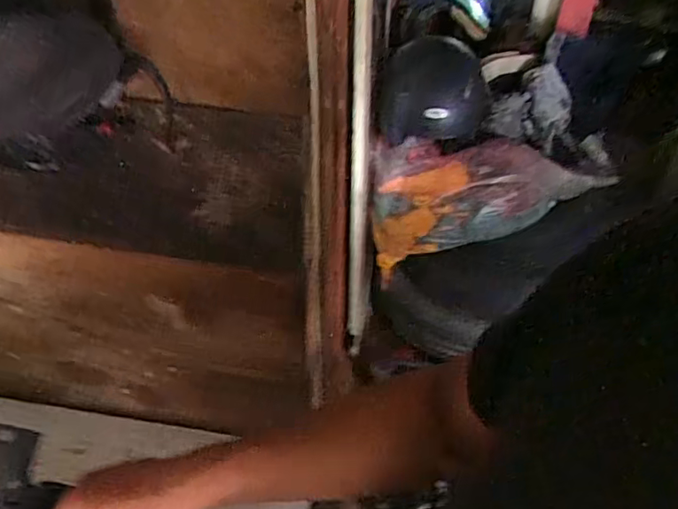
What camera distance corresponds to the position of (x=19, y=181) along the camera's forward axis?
565 millimetres

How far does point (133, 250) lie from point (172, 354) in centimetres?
18.3

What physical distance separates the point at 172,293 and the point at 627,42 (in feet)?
4.770

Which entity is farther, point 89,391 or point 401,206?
point 401,206

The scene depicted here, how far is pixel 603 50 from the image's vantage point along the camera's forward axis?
1.543 m

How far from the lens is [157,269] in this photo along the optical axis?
641 mm

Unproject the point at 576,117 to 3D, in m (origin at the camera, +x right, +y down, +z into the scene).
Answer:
(0.603, -0.347, 1.508)

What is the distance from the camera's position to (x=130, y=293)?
0.677 m

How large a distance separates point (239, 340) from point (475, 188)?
81.5cm

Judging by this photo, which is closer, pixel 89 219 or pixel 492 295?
pixel 89 219

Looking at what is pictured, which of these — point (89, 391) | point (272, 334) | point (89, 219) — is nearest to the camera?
point (89, 219)

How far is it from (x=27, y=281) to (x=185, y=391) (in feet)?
0.814

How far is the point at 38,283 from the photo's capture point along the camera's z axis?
0.696m

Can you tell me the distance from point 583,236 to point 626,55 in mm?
507

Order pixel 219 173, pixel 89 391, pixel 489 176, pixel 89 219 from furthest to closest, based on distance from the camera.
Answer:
pixel 489 176
pixel 89 391
pixel 89 219
pixel 219 173

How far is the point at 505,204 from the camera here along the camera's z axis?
1405mm

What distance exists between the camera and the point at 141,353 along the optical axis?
30.00 inches

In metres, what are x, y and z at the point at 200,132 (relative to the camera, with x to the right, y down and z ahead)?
(-0.117, -0.103, 0.500)

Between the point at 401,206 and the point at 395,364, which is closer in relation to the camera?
the point at 401,206

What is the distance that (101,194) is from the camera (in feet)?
1.851

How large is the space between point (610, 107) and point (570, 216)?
32.9 centimetres

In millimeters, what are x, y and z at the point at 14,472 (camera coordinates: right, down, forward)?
(-279, 187, 506)

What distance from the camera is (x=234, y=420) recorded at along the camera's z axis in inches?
33.65
